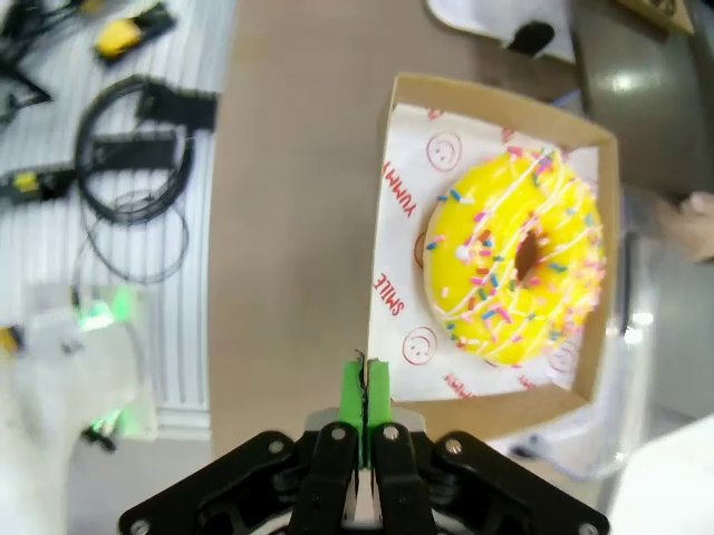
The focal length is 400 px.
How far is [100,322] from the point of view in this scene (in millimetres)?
490

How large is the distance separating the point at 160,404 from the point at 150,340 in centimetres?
10.4

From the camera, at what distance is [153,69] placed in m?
0.543

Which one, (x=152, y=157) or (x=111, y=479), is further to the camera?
(x=111, y=479)

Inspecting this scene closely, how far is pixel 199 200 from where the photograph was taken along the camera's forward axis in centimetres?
56.5

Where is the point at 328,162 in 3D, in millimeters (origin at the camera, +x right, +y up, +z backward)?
(-34, 133, -457)

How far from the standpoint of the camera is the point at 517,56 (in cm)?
50.1

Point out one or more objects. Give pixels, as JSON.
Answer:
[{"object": "yellow-iced sprinkled donut", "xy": [515, 260]}, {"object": "brown cardboard tray", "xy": [393, 234]}]

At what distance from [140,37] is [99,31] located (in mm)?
102

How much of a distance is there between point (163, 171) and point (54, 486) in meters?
0.457

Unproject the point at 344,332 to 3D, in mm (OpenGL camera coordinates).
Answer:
(-16, -66, -468)

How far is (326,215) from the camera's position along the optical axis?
1.506ft

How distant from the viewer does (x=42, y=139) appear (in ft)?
1.653

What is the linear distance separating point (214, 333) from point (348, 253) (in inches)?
7.11

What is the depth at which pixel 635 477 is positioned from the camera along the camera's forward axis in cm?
58.7

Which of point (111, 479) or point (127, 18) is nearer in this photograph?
point (127, 18)

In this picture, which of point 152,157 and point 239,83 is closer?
point 239,83

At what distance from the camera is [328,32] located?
17.73 inches
